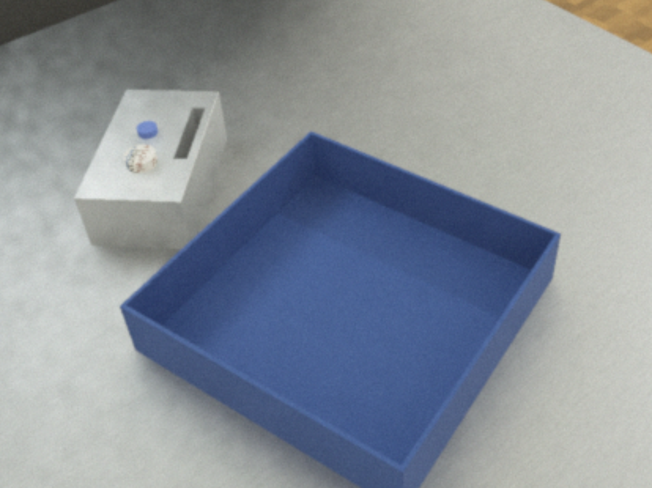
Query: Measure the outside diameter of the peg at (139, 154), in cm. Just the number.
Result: 3.0
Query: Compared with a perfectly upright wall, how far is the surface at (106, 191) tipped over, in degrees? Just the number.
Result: 88
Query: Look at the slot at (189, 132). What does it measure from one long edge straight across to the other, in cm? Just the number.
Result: 1.4
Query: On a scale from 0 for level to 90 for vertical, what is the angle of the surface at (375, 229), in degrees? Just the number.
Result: 0
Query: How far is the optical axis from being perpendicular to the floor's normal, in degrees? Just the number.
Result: 47
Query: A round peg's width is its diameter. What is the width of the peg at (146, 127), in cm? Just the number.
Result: 2.0
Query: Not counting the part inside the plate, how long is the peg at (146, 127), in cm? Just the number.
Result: 0.7
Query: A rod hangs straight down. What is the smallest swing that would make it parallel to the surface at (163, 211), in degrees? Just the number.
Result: 0
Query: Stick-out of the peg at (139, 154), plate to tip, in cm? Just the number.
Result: 1.1
